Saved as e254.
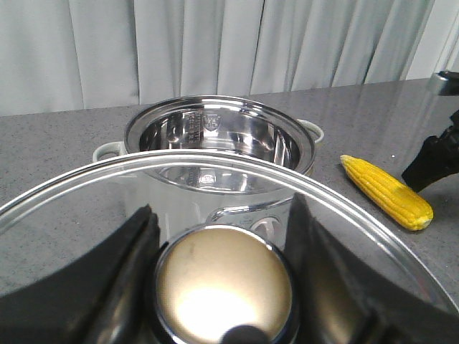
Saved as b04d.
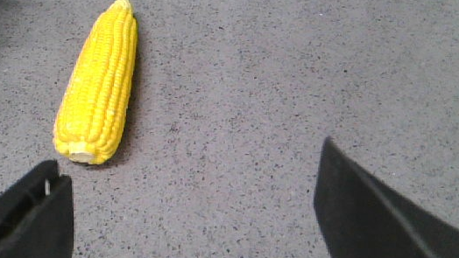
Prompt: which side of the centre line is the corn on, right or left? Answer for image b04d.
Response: left

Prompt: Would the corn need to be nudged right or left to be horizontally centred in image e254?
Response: left

